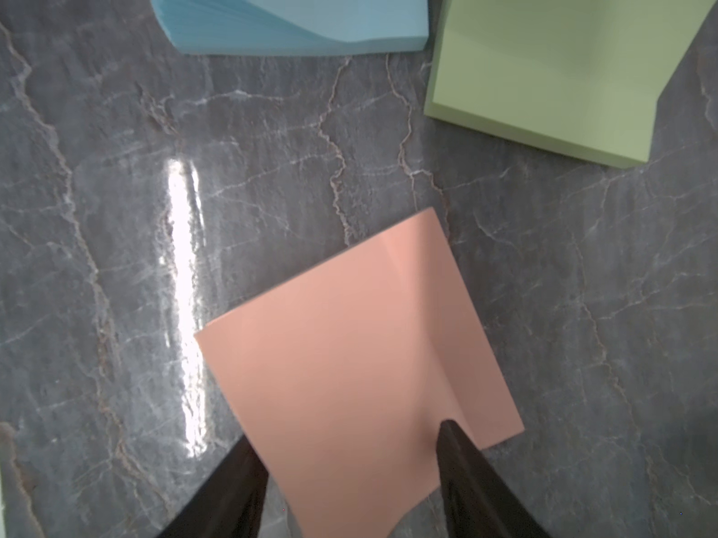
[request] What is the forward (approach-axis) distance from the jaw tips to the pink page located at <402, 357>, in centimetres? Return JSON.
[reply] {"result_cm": 1.0}
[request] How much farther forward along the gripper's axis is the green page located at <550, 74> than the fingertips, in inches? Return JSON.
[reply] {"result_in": 2.0}
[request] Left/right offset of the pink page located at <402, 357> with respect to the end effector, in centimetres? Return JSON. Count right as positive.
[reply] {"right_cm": 1.5}
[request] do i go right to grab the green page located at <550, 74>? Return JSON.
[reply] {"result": true}
